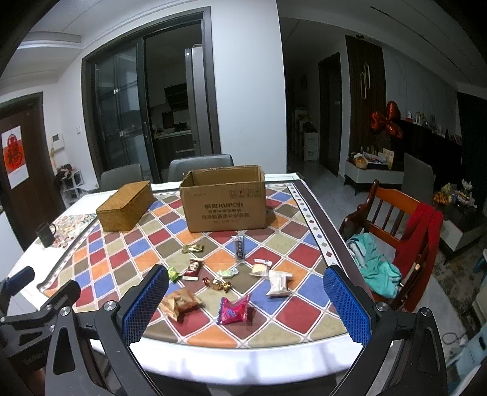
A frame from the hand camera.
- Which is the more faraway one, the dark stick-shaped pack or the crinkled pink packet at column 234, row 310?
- My answer is the dark stick-shaped pack.
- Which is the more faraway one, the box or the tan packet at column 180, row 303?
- My answer is the box.
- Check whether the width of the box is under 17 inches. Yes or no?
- yes
